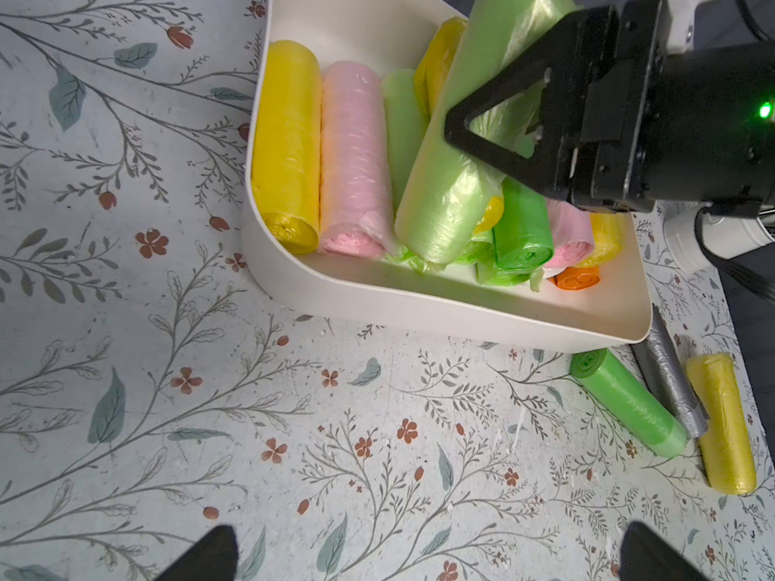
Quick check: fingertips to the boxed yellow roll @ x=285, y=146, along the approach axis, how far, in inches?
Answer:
7.7 in
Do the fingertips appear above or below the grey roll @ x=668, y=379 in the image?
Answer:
below
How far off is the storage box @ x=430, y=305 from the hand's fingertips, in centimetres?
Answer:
15.6 cm
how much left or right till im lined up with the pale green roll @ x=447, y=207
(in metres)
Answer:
0.013 m to the right
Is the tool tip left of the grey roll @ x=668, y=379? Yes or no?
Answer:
yes
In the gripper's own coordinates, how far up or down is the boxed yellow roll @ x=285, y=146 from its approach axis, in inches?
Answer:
2.8 in up
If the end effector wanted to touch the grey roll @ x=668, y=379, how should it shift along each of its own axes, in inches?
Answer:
10.8 in to the right; 6.3 in down; 11.8 in forward
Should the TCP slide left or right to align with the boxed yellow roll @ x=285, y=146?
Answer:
left
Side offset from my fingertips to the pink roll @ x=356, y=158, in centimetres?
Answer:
4.6 cm to the left
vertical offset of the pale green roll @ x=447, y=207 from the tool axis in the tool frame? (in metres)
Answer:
0.042 m up
